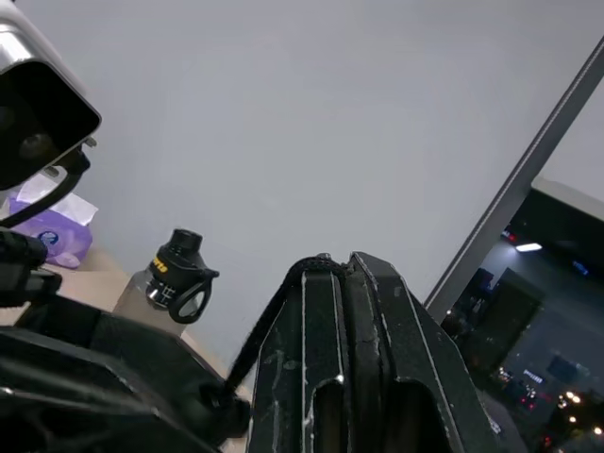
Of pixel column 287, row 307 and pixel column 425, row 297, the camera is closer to pixel column 287, row 307.
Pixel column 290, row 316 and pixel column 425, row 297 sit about 67.6 centimetres from each other.
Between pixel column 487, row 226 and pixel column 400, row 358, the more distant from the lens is pixel column 487, row 226.
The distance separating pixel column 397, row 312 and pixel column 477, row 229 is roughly 68.2 centimetres.
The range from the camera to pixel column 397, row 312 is 7.0 centimetres.
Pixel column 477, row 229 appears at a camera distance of 67.7 centimetres.
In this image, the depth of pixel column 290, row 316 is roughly 7.0 centimetres.
